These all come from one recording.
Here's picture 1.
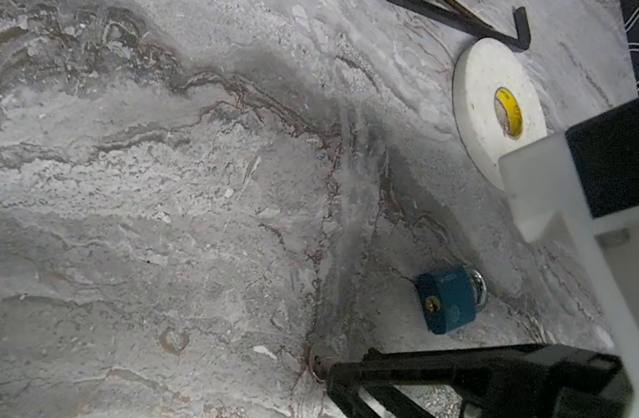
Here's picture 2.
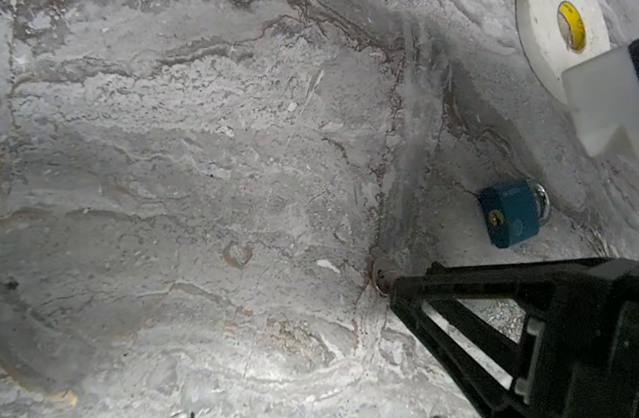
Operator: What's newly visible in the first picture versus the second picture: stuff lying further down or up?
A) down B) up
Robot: B
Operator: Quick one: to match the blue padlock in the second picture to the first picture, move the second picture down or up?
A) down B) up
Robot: A
